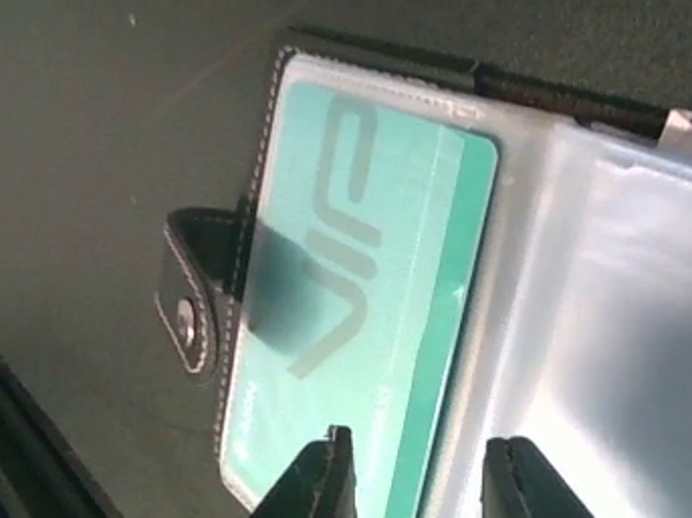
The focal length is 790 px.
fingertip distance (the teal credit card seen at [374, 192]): 0.057 meters
